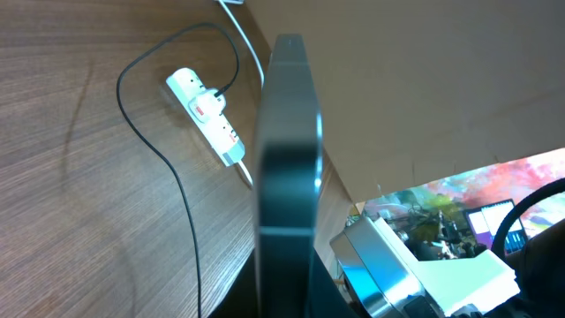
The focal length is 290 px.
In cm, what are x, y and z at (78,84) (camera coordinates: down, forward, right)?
(-10.8, 40.3, -29.1)

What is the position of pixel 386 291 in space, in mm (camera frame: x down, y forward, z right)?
(51, 111, 40)

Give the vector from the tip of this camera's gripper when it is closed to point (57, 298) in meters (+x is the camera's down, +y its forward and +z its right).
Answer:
(0.120, 0.219, -0.249)

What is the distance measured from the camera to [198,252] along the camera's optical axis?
468mm

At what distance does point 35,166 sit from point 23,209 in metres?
0.052

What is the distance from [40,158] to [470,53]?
861 millimetres

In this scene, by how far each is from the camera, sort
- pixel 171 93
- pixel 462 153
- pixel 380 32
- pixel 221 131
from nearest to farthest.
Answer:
pixel 171 93
pixel 221 131
pixel 380 32
pixel 462 153

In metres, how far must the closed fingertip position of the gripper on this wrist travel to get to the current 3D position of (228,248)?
0.455

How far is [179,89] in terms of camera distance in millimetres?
528

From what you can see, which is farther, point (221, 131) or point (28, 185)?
point (221, 131)

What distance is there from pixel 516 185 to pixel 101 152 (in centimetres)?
258.3

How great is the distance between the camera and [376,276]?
0.381ft

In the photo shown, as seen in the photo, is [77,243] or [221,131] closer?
[77,243]

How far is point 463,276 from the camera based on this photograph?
0.351ft

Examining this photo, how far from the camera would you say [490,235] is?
84.00 inches

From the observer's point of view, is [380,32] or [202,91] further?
[380,32]

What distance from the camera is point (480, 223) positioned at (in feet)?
7.047

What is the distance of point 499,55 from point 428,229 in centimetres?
176.5

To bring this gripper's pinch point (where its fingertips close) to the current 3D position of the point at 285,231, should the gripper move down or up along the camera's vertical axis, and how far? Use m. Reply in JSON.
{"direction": "up", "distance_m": 0.020}

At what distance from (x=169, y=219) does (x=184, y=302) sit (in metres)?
0.125

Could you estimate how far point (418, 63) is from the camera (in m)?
0.738

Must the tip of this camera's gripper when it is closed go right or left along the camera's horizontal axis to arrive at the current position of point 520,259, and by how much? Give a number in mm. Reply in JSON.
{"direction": "right", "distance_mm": 126}

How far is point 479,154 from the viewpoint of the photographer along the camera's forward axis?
0.775 metres

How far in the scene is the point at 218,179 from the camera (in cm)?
55.2

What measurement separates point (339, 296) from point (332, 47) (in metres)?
0.835

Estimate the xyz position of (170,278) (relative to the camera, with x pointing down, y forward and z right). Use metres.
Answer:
(0.175, 0.420, -0.166)

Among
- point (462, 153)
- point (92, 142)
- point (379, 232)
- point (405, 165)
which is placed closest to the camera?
point (379, 232)
